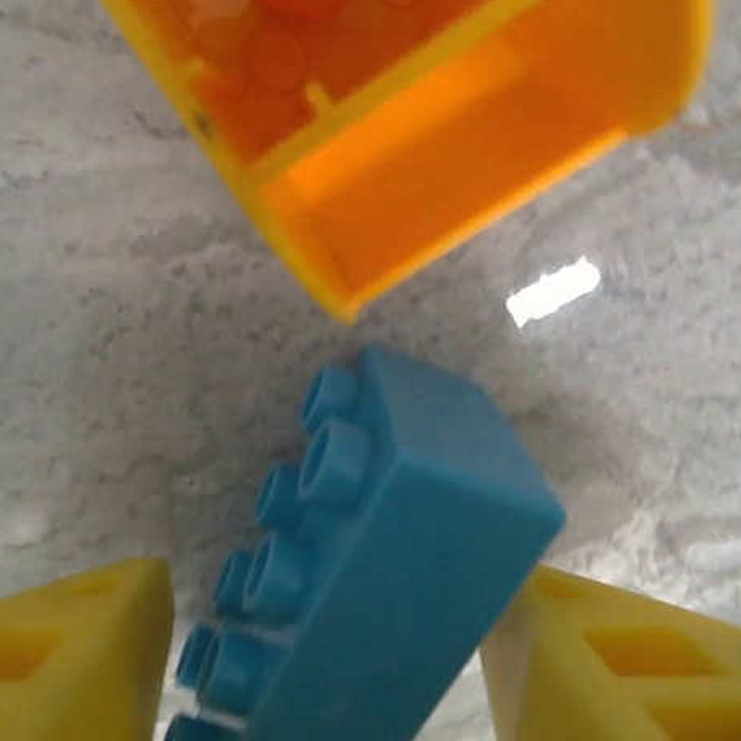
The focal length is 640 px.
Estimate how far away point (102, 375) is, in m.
0.089
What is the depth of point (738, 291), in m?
0.087
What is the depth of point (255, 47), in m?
0.072
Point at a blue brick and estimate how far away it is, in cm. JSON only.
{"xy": [415, 514], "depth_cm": 6.1}
